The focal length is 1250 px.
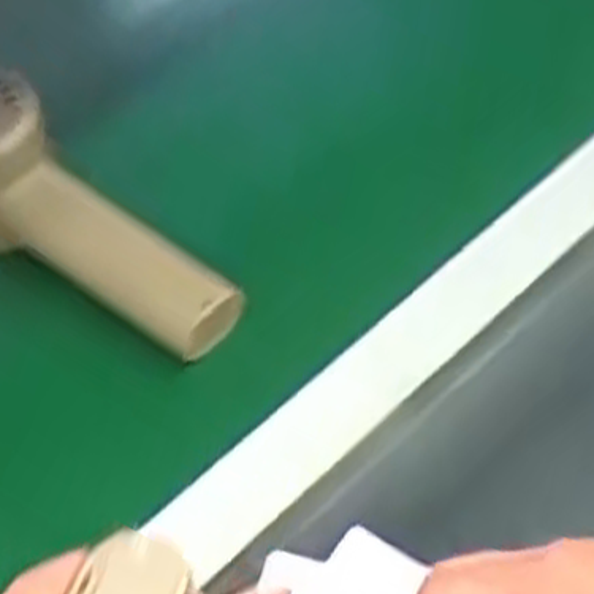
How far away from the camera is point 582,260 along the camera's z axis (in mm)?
473

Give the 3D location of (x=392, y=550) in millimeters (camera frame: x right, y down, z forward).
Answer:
(34, 91, 442)

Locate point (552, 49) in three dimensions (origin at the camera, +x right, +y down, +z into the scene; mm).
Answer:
(220, -212, 1085)

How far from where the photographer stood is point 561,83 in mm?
1141

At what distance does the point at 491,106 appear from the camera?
1178mm

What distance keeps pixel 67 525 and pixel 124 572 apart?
68.3cm

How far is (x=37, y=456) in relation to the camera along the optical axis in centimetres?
90.0

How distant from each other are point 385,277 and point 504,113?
365 millimetres

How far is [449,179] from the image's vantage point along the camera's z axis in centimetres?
131.8

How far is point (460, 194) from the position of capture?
4.384 feet

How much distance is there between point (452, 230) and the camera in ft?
4.631

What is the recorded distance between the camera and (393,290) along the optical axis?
1.535 m

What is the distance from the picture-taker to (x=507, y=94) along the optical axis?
1161 millimetres

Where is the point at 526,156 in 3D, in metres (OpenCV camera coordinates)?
(0.235, -0.144, 1.281)
